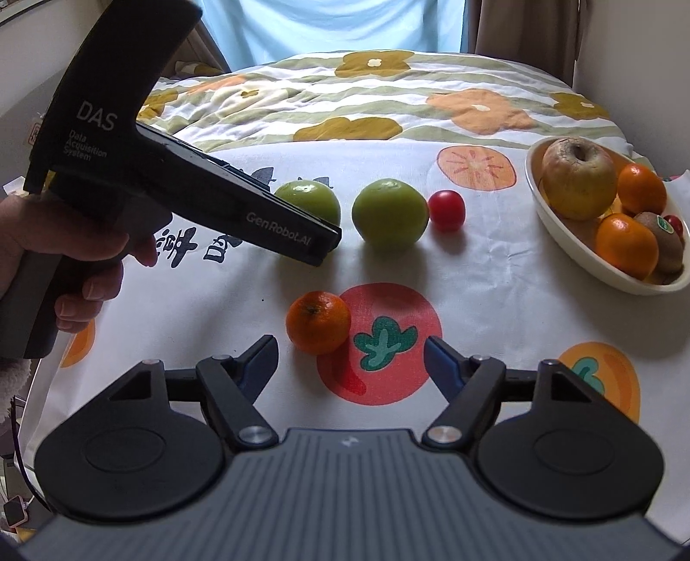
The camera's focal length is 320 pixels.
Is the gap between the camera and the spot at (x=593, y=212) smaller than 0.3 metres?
Yes.
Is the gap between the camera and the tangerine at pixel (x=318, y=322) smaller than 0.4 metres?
Yes.
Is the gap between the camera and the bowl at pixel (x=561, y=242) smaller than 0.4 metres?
Yes.
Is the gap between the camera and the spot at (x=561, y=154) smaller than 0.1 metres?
No.
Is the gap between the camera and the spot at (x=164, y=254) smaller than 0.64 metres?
Yes.
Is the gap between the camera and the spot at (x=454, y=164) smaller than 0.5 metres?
Yes.
